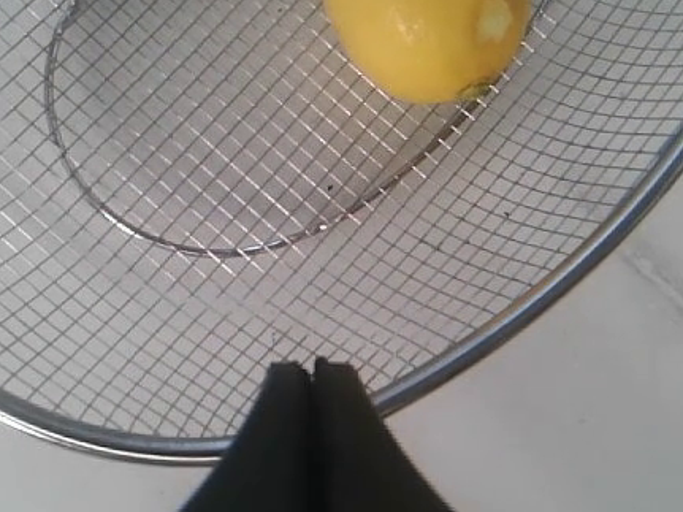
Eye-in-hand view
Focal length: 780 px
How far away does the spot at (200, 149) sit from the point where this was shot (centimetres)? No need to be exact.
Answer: around 24 cm
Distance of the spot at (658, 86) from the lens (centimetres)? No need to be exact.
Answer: around 28 cm
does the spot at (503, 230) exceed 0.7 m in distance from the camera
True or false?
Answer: false
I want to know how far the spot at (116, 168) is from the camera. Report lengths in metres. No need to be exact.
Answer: around 0.24 m
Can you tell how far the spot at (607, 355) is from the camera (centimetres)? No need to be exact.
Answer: around 27 cm
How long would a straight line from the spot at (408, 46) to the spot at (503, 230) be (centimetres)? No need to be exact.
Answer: around 8 cm
